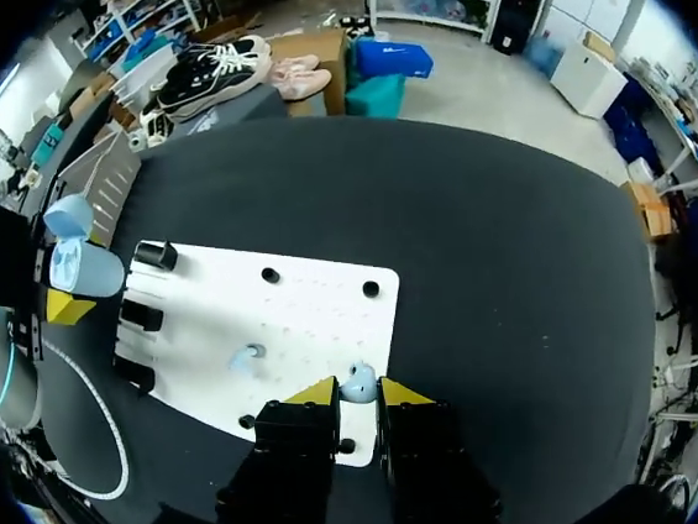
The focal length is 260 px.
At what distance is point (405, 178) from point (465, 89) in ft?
5.761

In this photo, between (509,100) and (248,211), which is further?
(509,100)

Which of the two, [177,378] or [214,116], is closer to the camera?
[177,378]

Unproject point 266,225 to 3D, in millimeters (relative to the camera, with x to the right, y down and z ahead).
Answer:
(-77, -35, 234)

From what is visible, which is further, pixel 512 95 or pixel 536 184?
pixel 512 95

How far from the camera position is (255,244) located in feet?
0.750

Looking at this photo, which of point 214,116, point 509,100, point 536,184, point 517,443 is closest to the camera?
point 517,443

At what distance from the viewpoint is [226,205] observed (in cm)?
24.8

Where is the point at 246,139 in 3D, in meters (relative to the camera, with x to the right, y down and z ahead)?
(-0.127, -0.154, 0.281)

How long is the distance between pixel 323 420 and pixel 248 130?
0.329 m

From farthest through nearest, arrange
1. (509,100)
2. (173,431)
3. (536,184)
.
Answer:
(509,100) > (536,184) > (173,431)

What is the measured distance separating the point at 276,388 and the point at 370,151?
23.7 centimetres

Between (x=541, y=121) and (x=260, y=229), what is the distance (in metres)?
1.988

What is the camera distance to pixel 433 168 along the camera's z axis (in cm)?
23.9

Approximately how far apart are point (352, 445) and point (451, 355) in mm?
102

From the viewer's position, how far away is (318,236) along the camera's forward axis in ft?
0.736

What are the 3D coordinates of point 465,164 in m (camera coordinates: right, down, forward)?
(0.119, -0.103, 0.238)

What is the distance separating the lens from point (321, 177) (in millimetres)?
246

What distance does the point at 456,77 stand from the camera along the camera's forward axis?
1.437 m

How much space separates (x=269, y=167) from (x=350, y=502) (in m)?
0.331

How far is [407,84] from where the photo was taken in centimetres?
140.8

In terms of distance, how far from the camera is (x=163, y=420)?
0.592 ft

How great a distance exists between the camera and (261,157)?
0.870 feet
